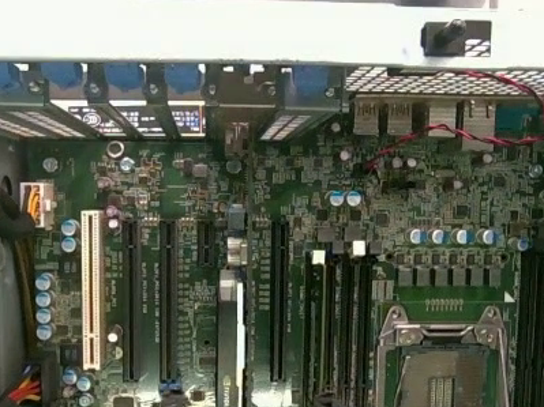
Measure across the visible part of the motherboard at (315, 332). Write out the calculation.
Real size ≈ 27.6 cm
Edge pixels: (44, 348), (530, 321)
Size in pixels = √((530 - 44)² + (348 - 321)²) = 487 px
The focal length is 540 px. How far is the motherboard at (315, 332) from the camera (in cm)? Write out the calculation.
Depth = focal length · real size / size in pixels = 540 · 27.6 / 487 = 30.6 cm
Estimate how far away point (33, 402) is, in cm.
27.6
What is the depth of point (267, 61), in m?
0.146
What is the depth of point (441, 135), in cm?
26.9
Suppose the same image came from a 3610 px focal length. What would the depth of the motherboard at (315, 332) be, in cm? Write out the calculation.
Depth = focal length · real size / size in pixels = 3610 · 27.6 / 487 = 204.6 cm
